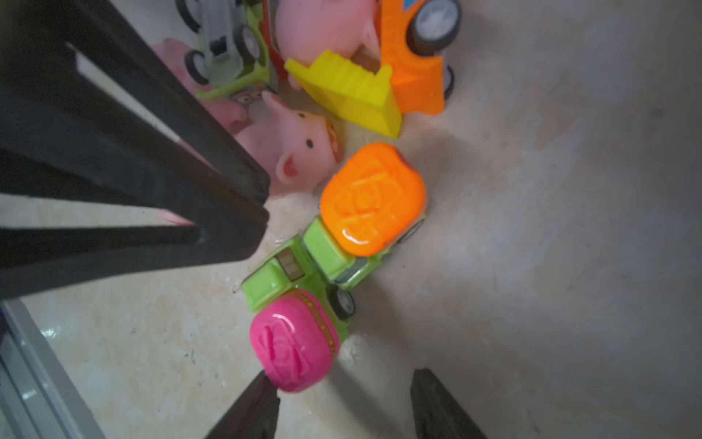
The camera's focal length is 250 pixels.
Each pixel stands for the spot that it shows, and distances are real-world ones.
line length pixel [409, 359] to pixel [163, 318]: 144 millimeters
lens-to-pixel [409, 359] distance: 95 millimeters
pixel [536, 195] depth (from camera): 82 millimeters
pixel [393, 342] depth estimate: 97 millimeters
